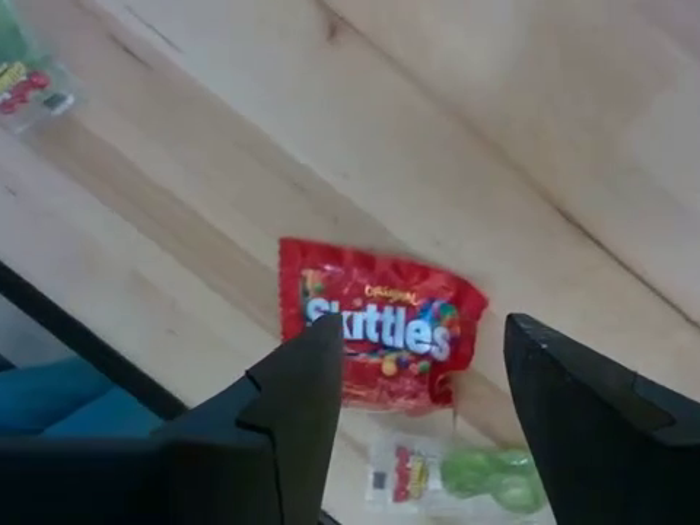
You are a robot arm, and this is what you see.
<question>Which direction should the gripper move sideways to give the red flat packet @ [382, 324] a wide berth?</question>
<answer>right</answer>
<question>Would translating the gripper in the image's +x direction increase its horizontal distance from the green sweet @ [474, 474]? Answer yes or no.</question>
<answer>no</answer>
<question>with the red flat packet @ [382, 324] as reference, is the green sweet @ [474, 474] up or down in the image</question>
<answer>down</answer>
